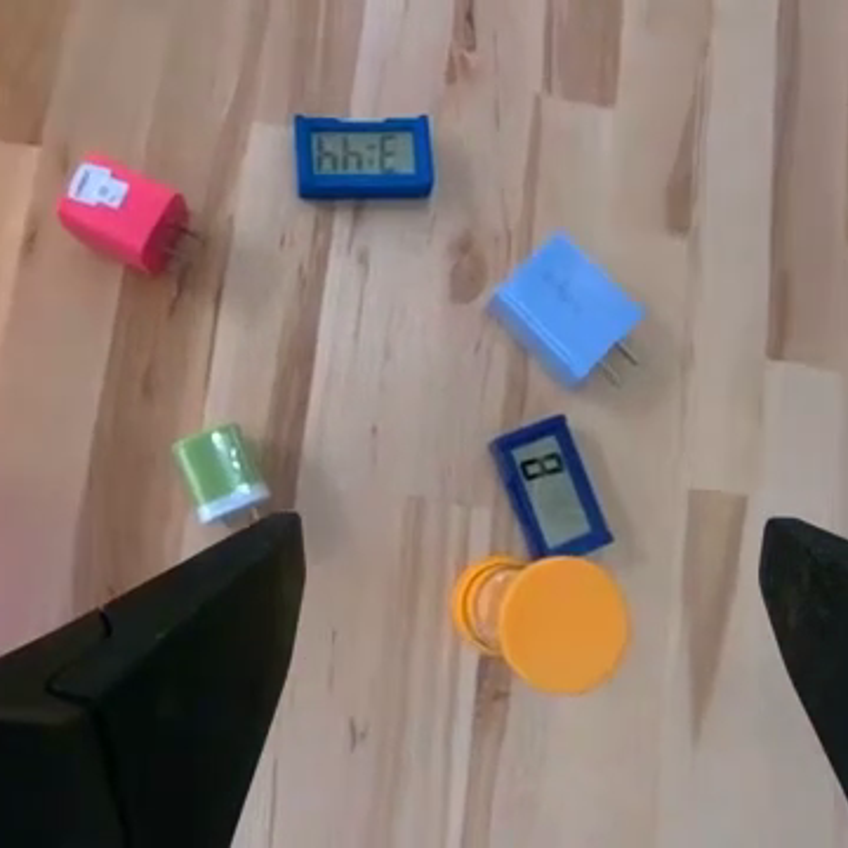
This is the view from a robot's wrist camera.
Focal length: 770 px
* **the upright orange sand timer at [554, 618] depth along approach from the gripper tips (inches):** 5
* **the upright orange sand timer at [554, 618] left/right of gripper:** right
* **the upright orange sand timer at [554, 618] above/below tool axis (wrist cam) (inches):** 3 down
